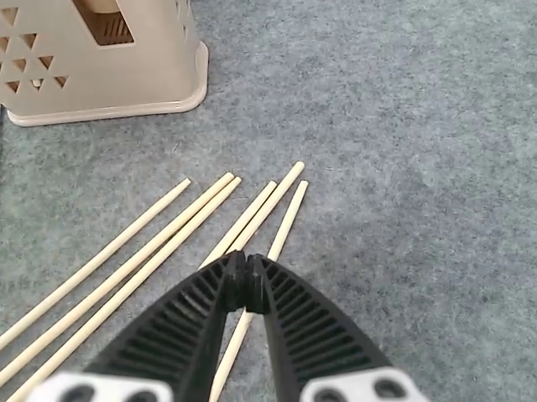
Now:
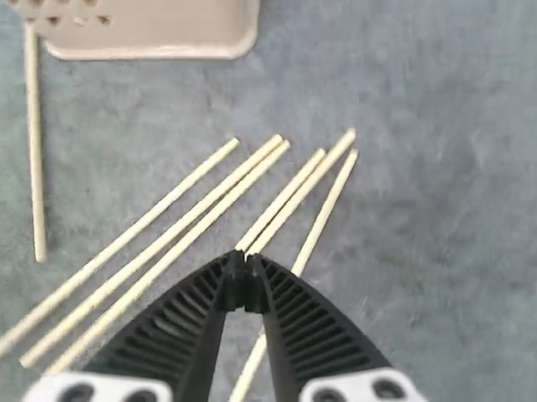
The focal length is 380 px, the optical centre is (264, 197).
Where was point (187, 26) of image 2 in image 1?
[140, 81]
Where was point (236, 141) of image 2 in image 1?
[188, 181]
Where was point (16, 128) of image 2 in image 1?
out of view
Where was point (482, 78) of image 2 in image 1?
[416, 110]
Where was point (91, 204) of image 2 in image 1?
[36, 257]
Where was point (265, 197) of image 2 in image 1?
[218, 232]
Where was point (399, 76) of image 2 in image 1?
[340, 115]
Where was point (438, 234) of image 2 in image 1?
[396, 254]
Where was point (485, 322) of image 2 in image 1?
[461, 345]
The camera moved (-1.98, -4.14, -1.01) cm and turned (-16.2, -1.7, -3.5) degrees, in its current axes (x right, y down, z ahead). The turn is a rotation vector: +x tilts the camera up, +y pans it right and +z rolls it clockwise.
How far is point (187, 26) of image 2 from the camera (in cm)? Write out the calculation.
In image 1: (140, 81)
Lens distortion: small
Corrected for the turn = (140, 81) rotated by (16.2, 1.7, 3.5) degrees = (147, -58)
Shift in y = -58 - 26 = -84 px
Pixels from centre = -58 - 197 = -255 px
Depth = (focal length · move down - pixels from centre · move ahead) / shift = (380 · (-4.14) - (-255) · (-1.01)) / (-84) = (-1573.2 - 257.55) / (-84) = -1830.75 / (-84) = 21.8 cm
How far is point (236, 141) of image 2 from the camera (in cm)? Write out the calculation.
In image 1: (188, 181)
Lens distortion: small
Corrected for the turn = (188, 181) rotated by (16.2, 1.7, 3.5) degrees = (200, 65)
Shift in y = 65 - 141 = -76 px
Pixels from centre = 65 - 197 = -132 px
Depth = (focal length · move down - pixels from centre · move ahead) / shift = (380 · (-4.14) - (-132) · (-1.01)) / (-76) = (-1573.2 - 133.32) / (-76) = -1706.52 / (-76) = 22.5 cm
